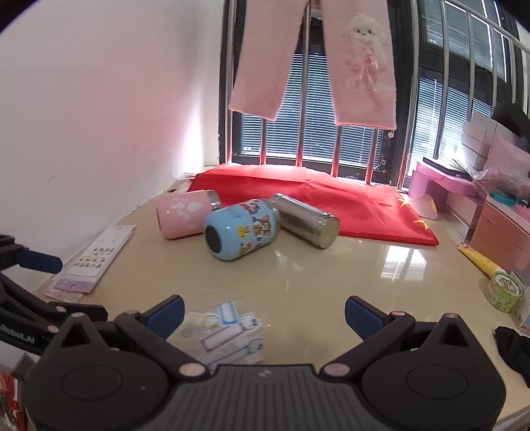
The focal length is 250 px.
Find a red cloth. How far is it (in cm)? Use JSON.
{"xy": [368, 211], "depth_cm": 59.0}
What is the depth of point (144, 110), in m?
0.53
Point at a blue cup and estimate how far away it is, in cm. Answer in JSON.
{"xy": [234, 229], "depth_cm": 36.1}
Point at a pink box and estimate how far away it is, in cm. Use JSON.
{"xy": [455, 184], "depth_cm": 54.3}
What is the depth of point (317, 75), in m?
0.70
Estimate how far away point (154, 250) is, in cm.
41.7
